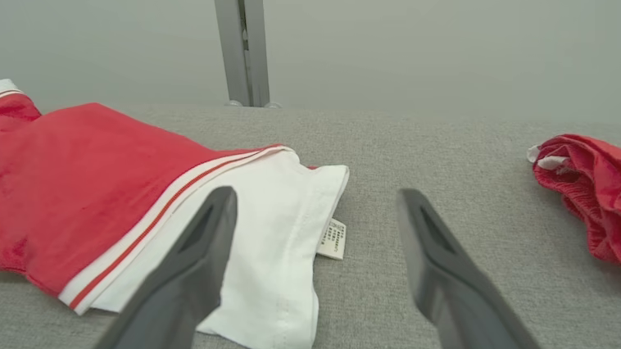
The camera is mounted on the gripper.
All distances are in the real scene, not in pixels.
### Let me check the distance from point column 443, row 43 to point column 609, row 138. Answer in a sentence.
The direct distance between point column 443, row 43 and point column 609, row 138 works out to 335 millimetres.

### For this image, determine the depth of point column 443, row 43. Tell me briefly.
The depth at point column 443, row 43 is 662 millimetres.

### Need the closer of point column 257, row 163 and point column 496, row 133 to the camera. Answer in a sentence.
Of point column 257, row 163 and point column 496, row 133, nearest the camera position is point column 257, row 163.

